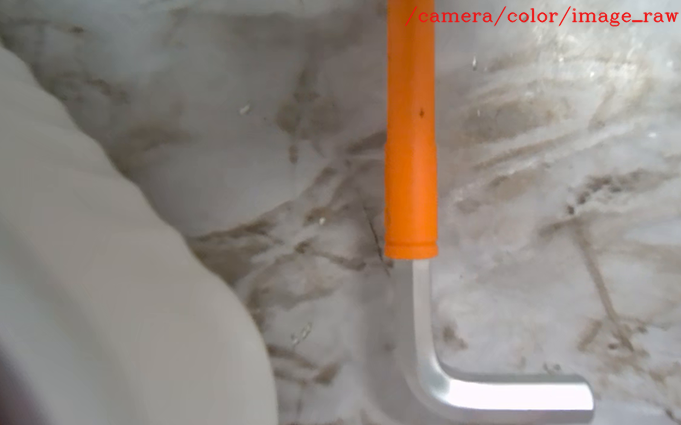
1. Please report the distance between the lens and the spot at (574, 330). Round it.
10 cm
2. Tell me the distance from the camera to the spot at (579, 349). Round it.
10 cm
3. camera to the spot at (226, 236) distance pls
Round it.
12 cm
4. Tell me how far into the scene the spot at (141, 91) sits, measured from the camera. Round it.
12 cm
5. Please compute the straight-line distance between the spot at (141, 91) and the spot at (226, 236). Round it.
5 cm
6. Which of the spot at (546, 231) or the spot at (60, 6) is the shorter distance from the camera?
the spot at (546, 231)
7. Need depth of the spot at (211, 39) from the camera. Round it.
12 cm
